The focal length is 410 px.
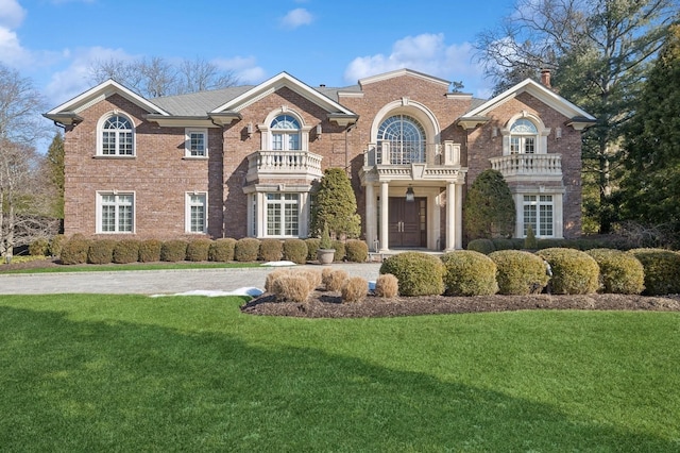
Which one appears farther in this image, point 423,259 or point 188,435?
point 423,259

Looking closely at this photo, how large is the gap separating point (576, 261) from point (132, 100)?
19.2 m

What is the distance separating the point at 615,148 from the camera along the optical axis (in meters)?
24.4

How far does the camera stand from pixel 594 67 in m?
22.8

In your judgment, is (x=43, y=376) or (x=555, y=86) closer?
(x=43, y=376)

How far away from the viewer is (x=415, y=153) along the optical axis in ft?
66.6

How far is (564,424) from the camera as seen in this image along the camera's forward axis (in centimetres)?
322

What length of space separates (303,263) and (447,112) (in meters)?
10.5

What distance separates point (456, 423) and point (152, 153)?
19.4 metres

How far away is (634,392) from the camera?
149 inches

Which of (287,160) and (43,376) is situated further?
(287,160)

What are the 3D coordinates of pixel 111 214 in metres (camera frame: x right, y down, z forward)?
(-10.79, -0.58, 19.38)

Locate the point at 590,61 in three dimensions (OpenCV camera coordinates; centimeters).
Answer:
(1377, -910, 2264)

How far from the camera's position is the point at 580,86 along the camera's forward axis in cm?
2347

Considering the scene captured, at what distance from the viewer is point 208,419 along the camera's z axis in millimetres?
3283

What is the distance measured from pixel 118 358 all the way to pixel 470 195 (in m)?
16.6

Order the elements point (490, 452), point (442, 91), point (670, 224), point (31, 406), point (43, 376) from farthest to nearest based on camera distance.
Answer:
point (442, 91) > point (670, 224) > point (43, 376) > point (31, 406) > point (490, 452)

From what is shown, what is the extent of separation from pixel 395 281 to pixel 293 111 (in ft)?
45.3

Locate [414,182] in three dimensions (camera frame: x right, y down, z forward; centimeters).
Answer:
(335, -197, 1839)

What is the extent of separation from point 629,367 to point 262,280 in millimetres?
8721

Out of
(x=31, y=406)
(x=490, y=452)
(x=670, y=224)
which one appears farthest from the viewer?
(x=670, y=224)

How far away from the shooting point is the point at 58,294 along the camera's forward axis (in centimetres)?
868

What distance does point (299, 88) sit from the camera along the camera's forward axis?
62.4 feet
